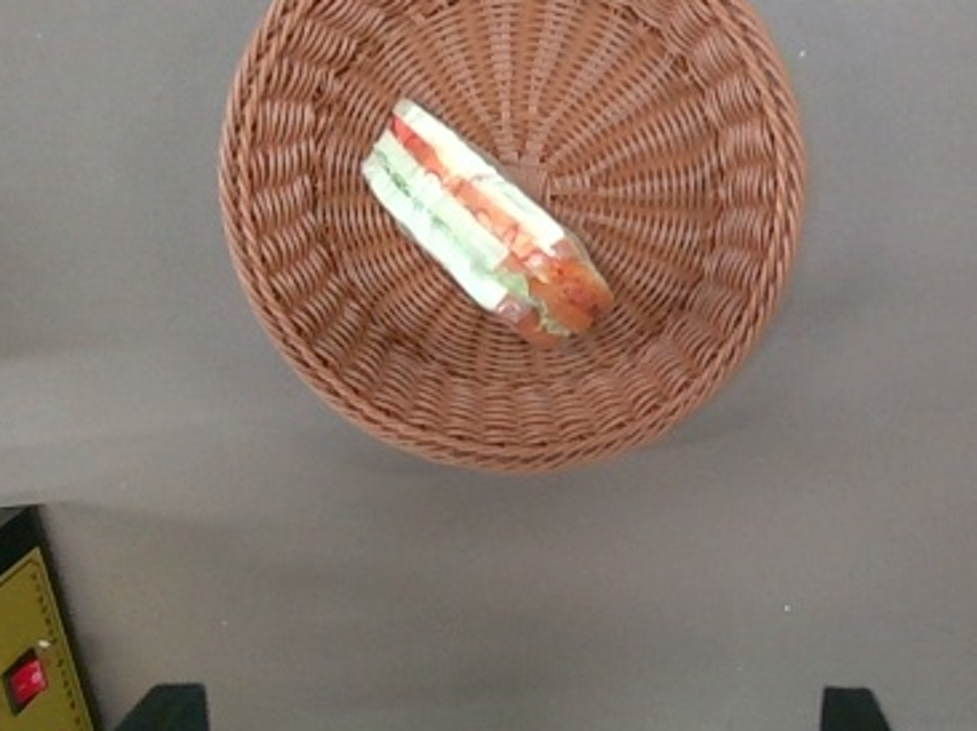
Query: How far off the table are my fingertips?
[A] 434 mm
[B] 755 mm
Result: [A] 434 mm
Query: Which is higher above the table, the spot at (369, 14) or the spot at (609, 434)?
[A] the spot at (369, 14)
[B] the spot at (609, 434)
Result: [B] the spot at (609, 434)
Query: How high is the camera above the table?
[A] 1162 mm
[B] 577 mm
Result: [B] 577 mm
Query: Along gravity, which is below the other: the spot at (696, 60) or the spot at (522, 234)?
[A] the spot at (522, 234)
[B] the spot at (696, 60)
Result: [B] the spot at (696, 60)
